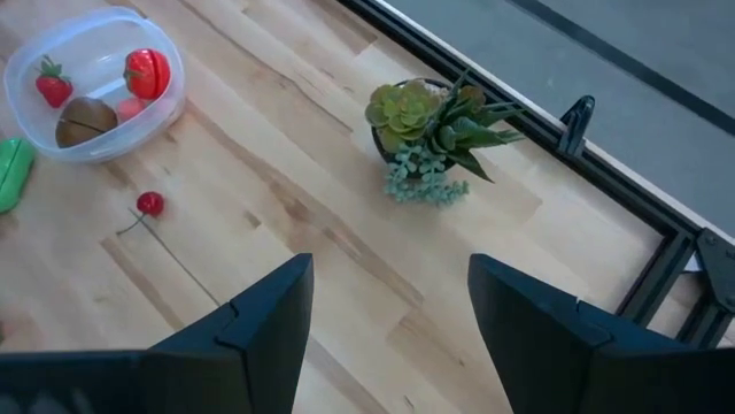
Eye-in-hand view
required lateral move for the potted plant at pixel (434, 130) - Right
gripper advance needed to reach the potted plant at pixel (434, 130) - 0.24 m
